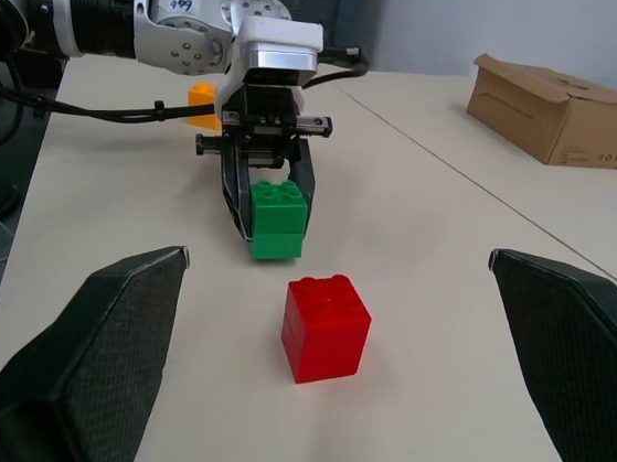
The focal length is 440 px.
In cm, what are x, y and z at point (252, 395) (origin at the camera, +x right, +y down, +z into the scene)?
(-2.5, 7.2, 19.2)

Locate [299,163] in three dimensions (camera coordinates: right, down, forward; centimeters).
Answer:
(-0.6, -4.6, 29.6)

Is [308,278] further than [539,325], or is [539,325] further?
[308,278]

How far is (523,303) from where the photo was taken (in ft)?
0.281

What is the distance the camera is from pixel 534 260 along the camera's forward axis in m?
0.083

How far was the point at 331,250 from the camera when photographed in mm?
295

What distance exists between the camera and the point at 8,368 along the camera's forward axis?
0.057 metres

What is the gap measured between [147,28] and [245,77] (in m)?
0.101

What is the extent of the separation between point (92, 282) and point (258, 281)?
0.620 ft

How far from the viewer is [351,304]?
0.197 metres

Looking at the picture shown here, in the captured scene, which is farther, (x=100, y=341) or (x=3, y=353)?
(x=3, y=353)

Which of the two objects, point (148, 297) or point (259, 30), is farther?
point (259, 30)

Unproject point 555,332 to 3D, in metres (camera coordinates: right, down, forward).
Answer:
(0.043, 0.018, 0.075)

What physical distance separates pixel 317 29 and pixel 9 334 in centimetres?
22.3

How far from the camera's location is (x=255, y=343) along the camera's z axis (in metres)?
0.218

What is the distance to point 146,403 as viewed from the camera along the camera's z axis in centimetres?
7.7

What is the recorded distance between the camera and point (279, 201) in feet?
0.817

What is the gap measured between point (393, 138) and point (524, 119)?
188 mm

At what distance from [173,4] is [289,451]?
0.288 metres

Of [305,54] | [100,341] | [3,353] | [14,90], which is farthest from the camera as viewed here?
[14,90]

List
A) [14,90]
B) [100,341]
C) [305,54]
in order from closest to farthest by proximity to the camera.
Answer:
[100,341] → [305,54] → [14,90]

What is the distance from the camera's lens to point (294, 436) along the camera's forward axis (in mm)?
178

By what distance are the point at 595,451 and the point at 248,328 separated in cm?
17.9
